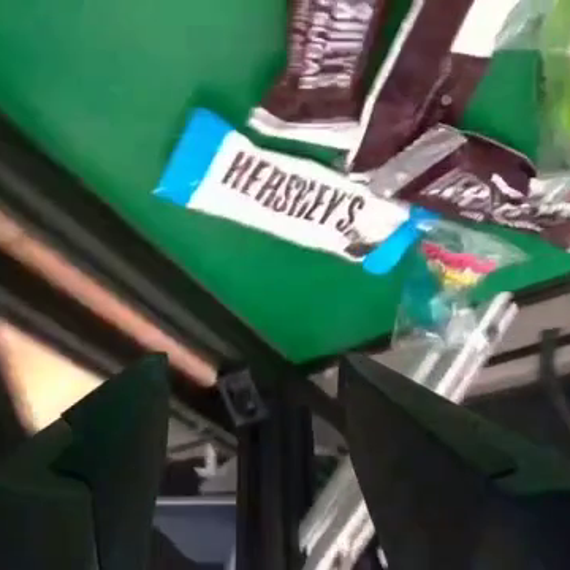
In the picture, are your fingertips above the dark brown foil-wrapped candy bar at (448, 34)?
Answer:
No.
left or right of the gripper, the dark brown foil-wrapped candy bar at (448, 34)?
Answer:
I'd say right.
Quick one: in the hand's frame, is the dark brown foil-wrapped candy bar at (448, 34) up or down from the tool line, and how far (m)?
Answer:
Shift 0.073 m up.
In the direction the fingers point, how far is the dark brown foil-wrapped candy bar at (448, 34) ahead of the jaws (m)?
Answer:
That'd be 0.053 m.
